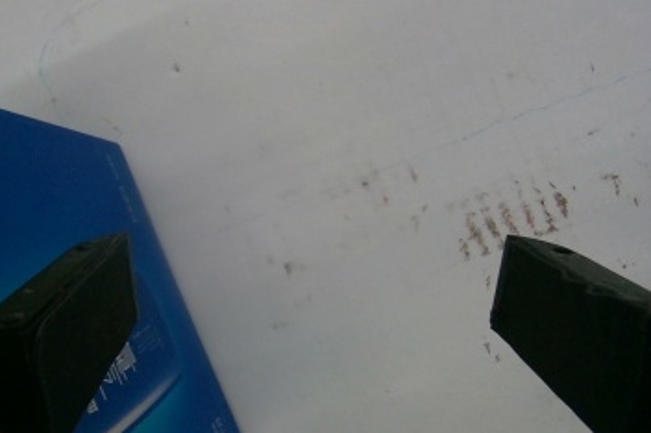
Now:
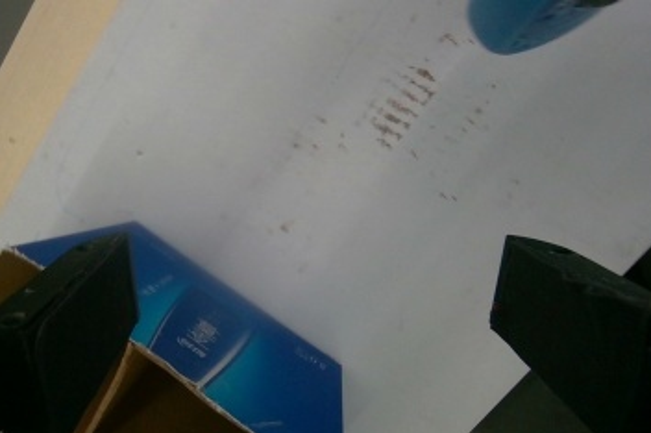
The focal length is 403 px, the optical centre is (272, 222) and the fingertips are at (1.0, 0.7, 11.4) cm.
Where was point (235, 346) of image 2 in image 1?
[152, 395]
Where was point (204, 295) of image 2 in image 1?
[145, 289]
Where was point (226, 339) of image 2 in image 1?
[146, 382]
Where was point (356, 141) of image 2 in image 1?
[435, 225]
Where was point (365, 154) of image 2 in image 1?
[435, 246]
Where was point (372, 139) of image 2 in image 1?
[454, 236]
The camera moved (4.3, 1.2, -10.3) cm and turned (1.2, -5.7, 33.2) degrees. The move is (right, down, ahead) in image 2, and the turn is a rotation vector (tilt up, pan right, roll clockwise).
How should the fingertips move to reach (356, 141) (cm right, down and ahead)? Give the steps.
Match in image 1: (435, 225)
Lens distortion: small
Corrected for the turn = (435, 225) rotated by (-1.2, 5.7, -33.2) degrees = (457, 128)
Disparity in x = 457 - 356 = 101 px
Pixels from centre = 457 - 272 = 185 px
Depth = (focal length * move right - pixels from centre * move ahead) / disparity = (403 * 4.3 - 185 * (-10.3)) / 101 = (1732.9 - (-1905.5)) / 101 = 3638.4 / 101 = 36.0 cm
Right of the camera = (x - centre x) * depth / focal length = (356 - 272) * 36.0 / 403 = 7.5 cm
Down from the camera = (y - centre y) * depth / focal length = (141 - 222) * 36.0 / 403 = -7.2 cm
Offset = (right, down, depth) - fingertips = (7.5, -7.2, 36.0) - (1.0, 0.7, 11.4) = (6.5, -7.9, 24.6) cm
Between the fingers? no
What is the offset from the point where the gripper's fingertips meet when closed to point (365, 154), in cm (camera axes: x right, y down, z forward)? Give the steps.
Match in image 1: (435, 246)
Lens distortion: small
Corrected for the turn = (435, 246) rotated by (-1.2, 5.7, -33.2) degrees = (469, 146)
Disparity in x = 469 - 365 = 104 px
Pixels from centre = 469 - 272 = 197 px
Depth = (focal length * move right - pixels from centre * move ahead) / disparity = (403 * 4.3 - 197 * (-10.3)) / 104 = (1732.9 - (-2029.1)) / 104 = 3762 / 104 = 36.2 cm
Right of the camera = (x - centre x) * depth / focal length = (365 - 272) * 36.2 / 403 = 8.4 cm
Down from the camera = (y - centre y) * depth / focal length = (154 - 222) * 36.2 / 403 = -6.1 cm
Offset = (right, down, depth) - fingertips = (8.4, -6.1, 36.2) - (1.0, 0.7, 11.4) = (7.4, -6.8, 24.8) cm
Between the fingers? no
